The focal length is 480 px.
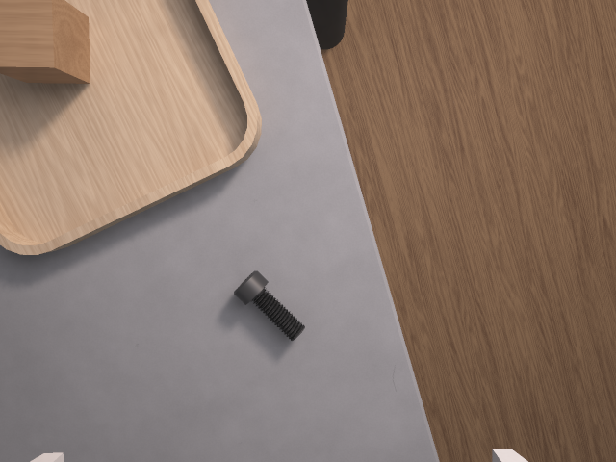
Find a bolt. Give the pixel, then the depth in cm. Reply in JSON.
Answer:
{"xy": [269, 304], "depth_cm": 27.0}

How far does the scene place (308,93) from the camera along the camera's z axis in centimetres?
27.1

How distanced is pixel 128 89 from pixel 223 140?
0.060m

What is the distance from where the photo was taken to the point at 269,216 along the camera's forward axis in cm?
27.9

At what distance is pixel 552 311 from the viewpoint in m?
1.117

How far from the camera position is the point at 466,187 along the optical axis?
3.603ft

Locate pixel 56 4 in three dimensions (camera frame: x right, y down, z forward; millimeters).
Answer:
(-123, -111, 237)

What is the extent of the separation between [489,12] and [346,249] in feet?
3.305

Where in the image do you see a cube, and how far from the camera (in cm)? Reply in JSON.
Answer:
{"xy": [35, 40], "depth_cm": 23.6}

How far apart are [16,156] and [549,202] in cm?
109.6

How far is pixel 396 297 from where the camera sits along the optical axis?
1128mm

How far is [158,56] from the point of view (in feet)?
0.885

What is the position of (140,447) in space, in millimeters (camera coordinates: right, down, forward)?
(-103, 132, 295)

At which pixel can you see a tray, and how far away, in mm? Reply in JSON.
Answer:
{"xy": [86, 131], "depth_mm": 275}

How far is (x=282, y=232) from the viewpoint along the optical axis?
0.916 feet

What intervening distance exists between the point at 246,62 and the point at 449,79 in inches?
36.14

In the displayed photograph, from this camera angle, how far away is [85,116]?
27.4 centimetres
